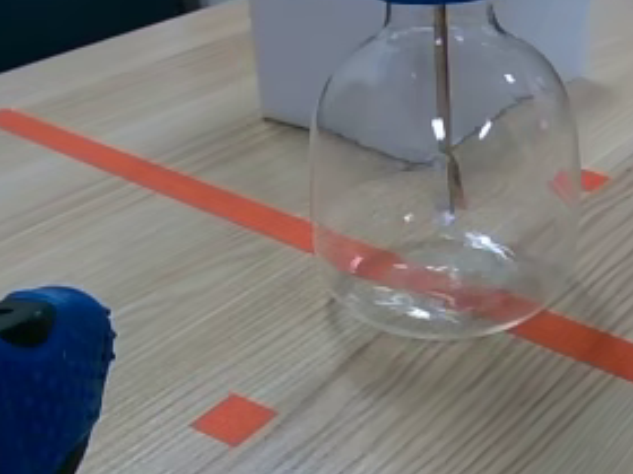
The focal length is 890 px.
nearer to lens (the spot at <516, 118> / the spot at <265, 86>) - The spot at <516, 118>.
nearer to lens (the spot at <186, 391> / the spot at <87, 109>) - The spot at <186, 391>.
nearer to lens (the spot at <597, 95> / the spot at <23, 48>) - The spot at <597, 95>.
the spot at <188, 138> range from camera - 19.2 inches.
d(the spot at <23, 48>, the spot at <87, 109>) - 8.1 inches.
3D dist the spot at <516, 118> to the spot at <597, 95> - 9.7 inches.
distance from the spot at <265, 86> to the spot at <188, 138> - 2.0 inches.
